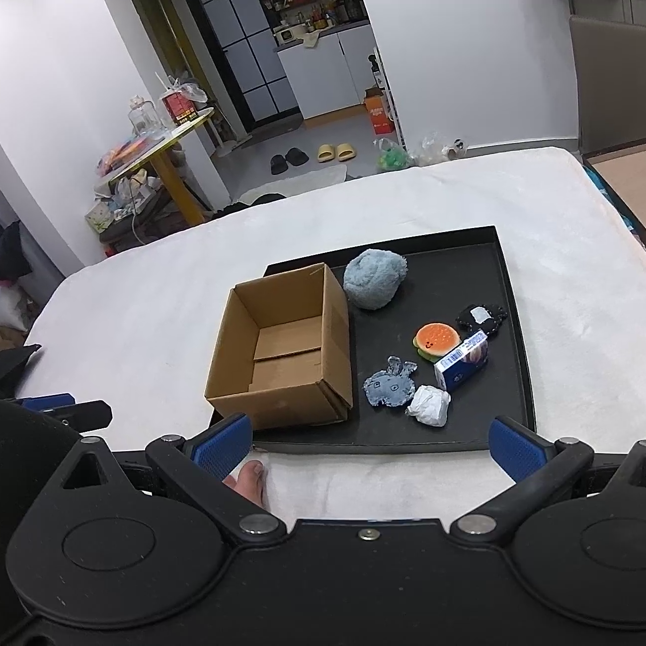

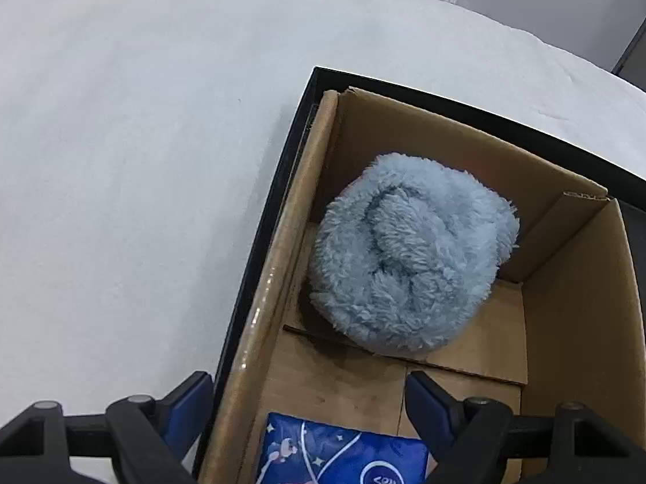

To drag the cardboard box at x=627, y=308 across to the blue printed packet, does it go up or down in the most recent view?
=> Down
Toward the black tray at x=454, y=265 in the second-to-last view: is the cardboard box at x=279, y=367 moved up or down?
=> Up
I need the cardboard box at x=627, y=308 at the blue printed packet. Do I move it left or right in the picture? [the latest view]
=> Left
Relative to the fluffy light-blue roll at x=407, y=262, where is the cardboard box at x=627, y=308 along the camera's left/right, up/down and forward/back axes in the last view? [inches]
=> Right: 3.8 inches, down: 0.7 inches, back: 0.3 inches
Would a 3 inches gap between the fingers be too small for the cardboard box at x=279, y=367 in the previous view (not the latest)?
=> Yes
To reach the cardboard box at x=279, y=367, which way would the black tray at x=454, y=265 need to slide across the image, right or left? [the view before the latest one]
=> Left
